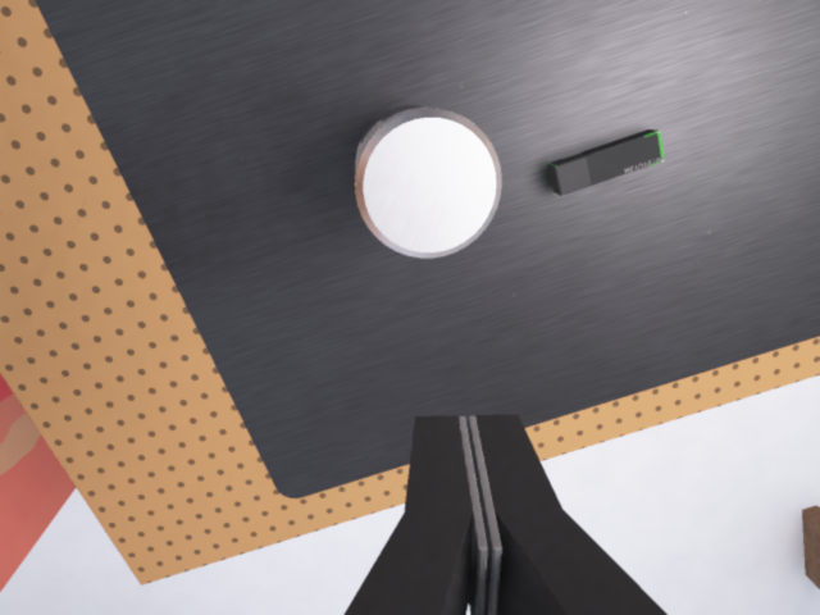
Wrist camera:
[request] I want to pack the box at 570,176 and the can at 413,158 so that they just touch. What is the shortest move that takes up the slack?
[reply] 58 mm.
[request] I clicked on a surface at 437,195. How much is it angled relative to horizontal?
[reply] 0°.
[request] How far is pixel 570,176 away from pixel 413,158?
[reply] 149 mm.
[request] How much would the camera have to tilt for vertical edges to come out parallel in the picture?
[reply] 69°.
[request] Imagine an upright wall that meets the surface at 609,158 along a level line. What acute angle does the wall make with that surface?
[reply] 90°.
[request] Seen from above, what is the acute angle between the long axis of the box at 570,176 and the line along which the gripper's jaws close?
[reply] 17°.
